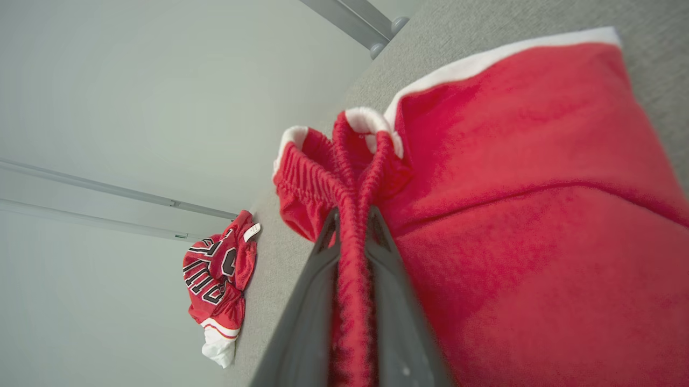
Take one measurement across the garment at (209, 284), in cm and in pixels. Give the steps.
Physical size ≈ 8.6 cm
Edges: (184, 279), (242, 291)
Size in the image = √((242 - 184)² + (291 - 279)²) = 59 px
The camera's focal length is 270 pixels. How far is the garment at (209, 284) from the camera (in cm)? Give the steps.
Distance from the camera = focal length × physical size / size in the image = 270 × 8.6 / 59 = 39.4 cm
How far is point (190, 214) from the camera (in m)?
1.14
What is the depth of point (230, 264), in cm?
41.1
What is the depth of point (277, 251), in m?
0.34
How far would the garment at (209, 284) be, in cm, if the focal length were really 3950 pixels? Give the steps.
Distance from the camera = focal length × physical size / size in the image = 3950 × 8.6 / 59 = 575.8 cm
